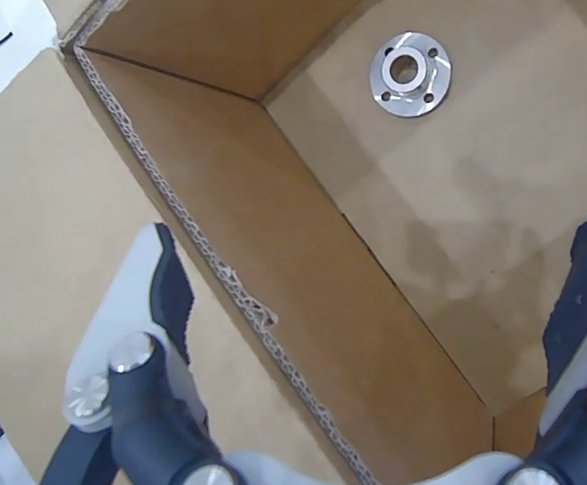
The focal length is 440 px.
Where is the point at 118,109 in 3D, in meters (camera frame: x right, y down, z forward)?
(-0.077, -0.059, 0.203)

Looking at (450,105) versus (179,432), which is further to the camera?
(450,105)

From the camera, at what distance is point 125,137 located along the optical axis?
200 millimetres

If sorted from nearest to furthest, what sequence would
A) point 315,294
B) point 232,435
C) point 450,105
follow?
1. point 232,435
2. point 315,294
3. point 450,105

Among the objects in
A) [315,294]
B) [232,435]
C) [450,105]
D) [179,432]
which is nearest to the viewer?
[179,432]

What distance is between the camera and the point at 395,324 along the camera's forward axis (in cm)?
26.5

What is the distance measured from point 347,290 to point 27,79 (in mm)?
183

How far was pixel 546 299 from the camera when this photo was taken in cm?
25.7

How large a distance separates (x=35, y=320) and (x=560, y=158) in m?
0.29

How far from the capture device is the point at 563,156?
0.24 m

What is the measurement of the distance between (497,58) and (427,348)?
7.76 inches

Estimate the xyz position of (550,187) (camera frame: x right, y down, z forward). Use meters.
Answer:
(0.160, -0.034, 0.247)

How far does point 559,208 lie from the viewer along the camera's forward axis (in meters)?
0.25

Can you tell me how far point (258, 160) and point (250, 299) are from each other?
0.11 m

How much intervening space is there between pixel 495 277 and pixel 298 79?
0.664ft

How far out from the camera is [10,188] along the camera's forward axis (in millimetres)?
213

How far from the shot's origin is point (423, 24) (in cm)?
27.0

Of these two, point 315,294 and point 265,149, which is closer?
point 315,294

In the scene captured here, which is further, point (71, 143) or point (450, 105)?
point (450, 105)

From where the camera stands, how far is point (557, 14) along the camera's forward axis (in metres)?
0.23

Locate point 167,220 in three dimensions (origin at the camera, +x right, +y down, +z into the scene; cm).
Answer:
(-5.1, -0.9, 18.7)

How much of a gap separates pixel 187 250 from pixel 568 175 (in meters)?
0.22

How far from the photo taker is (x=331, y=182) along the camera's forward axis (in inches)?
12.49
